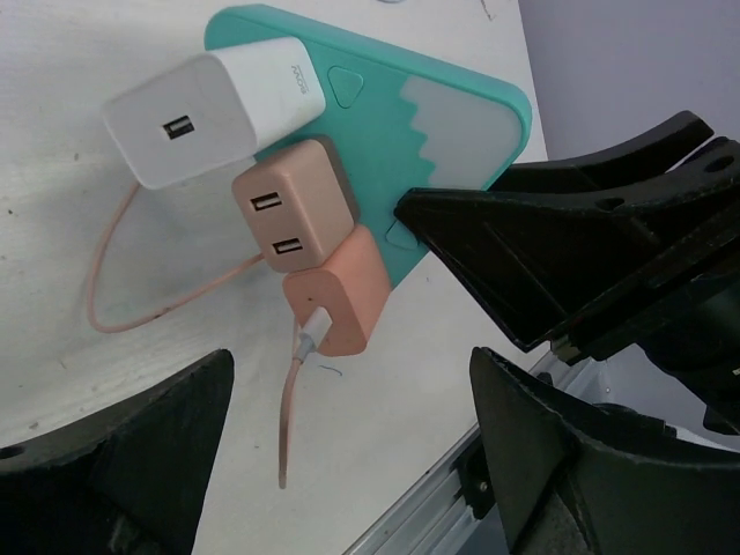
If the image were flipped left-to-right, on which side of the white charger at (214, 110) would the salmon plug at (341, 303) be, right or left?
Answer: left
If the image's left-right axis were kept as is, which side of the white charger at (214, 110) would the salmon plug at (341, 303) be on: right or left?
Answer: right
